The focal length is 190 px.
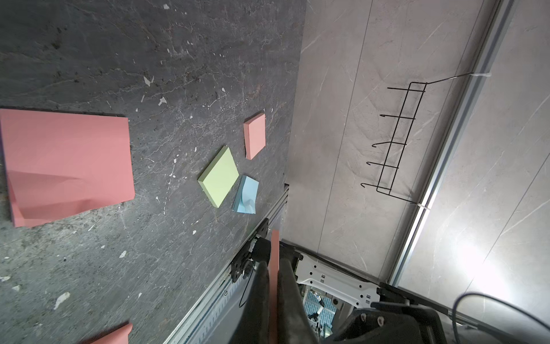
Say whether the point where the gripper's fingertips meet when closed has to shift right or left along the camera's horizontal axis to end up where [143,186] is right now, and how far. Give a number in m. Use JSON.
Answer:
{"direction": "left", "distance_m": 0.149}

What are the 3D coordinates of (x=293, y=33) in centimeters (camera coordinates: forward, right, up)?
(52.0, 5.3, 33.0)

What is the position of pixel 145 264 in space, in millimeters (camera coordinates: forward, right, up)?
(245, -165, -119)

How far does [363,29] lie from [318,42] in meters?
0.137

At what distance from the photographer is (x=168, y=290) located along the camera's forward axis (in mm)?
294

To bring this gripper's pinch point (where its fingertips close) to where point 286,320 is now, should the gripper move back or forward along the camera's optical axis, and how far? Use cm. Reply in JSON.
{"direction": "back", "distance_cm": 3.1}

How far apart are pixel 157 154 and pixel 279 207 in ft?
1.916

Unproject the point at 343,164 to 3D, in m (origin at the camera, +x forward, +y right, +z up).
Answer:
(0.714, 0.256, 0.000)

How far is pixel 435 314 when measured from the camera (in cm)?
15.8

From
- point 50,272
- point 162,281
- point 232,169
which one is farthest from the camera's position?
point 232,169

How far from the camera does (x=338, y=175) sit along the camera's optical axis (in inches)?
28.90

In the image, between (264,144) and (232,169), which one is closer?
(232,169)

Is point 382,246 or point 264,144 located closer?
point 264,144

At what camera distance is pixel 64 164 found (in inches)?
5.91

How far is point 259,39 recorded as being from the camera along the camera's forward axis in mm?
373

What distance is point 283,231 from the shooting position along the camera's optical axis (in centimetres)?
90.1

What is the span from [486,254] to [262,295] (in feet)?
2.924

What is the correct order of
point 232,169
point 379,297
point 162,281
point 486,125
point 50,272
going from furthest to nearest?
point 486,125 > point 379,297 > point 232,169 > point 162,281 > point 50,272

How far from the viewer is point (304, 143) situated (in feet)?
2.472

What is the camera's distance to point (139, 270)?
239mm

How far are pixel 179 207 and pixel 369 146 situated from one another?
2.014ft

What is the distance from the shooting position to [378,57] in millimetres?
584

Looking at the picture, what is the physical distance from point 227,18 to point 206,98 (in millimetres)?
115

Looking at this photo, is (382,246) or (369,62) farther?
(382,246)

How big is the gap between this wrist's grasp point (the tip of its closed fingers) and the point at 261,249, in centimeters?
47.5

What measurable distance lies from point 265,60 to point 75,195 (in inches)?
14.68

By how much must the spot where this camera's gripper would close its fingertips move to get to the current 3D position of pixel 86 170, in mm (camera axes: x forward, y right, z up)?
(66, -158, 45)
